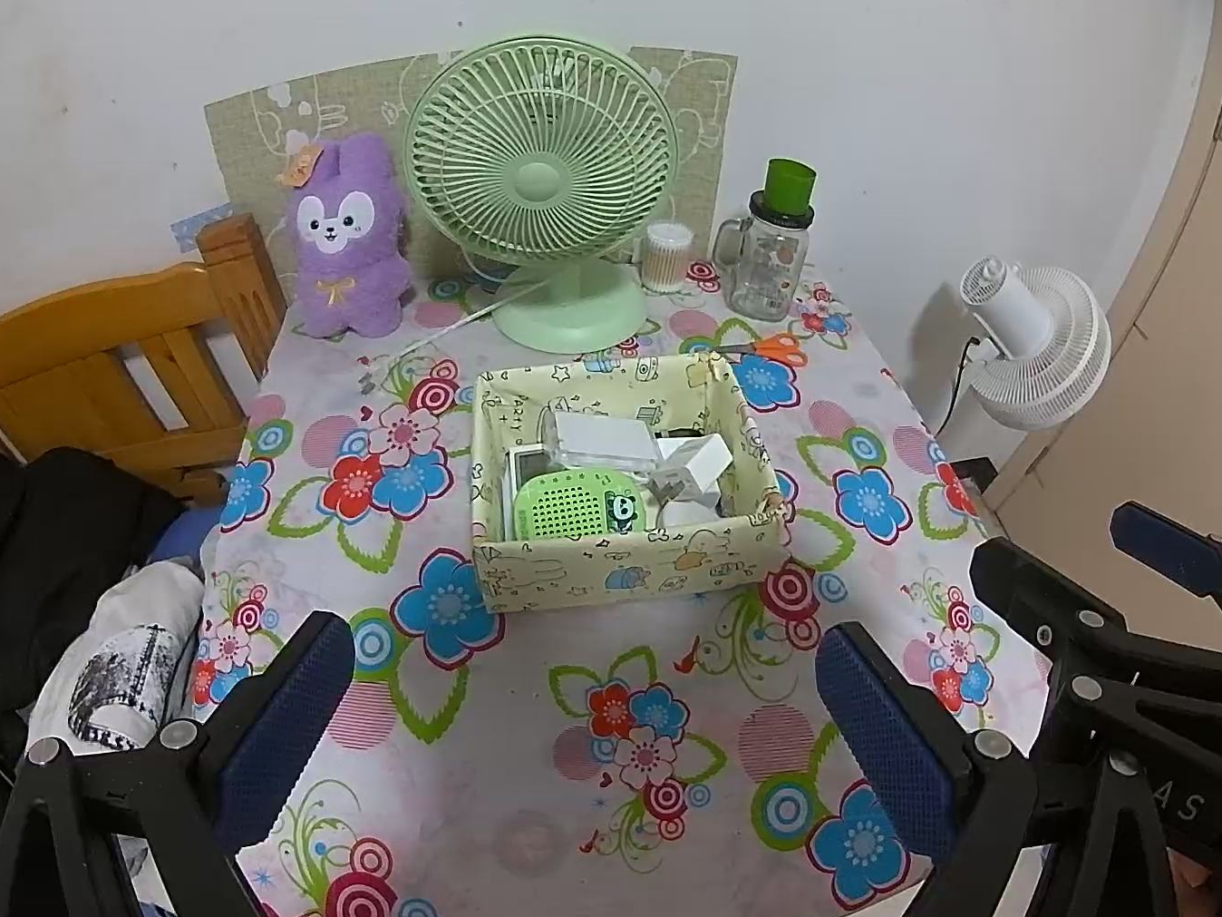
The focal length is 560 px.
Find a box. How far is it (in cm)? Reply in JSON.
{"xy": [664, 391], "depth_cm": 43.2}
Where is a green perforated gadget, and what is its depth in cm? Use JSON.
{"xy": [583, 502], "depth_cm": 38.8}
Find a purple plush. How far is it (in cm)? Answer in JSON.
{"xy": [346, 210], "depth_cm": 49.4}
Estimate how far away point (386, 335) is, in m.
0.584
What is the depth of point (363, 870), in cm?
26.5
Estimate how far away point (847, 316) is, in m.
0.632
